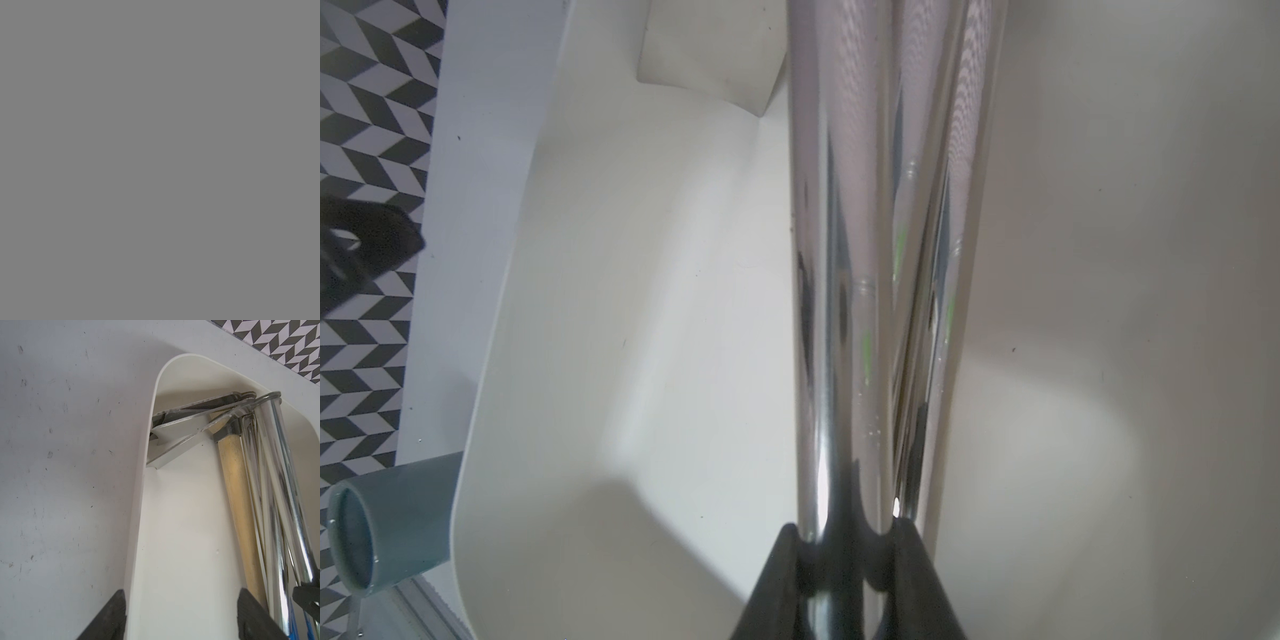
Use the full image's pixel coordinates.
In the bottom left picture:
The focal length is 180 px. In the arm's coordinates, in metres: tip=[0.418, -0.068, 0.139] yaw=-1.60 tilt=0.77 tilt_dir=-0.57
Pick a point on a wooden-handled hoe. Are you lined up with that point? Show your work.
Wooden-handled hoe: at (238, 497)
Where the gripper would land, going straight down: (117, 550)
Error right in the image ≈ 0.161 m
Error up in the image ≈ 0.062 m
Image right, in the arm's axes = (cos(yaw), sin(yaw)) = (cos(-1.60), sin(-1.60)) = (-0.029, -1.000)
Image up, in the arm's axes = (-sin(yaw), cos(yaw)) = (1.000, -0.029)
Move = error right × image right + error up × image up = 0.161 × (-0.029, -1.000) + 0.062 × (1.000, -0.029) = (0.057, -0.163) m
New position = tip + move = (0.418, -0.068) + (0.057, -0.163) = (0.475, -0.231) m
Distance to move = √(0.057² + (-0.163)²) = 0.173 m
Lined up (within 0.02 m)? 0.173 ≥ 0.02, so no
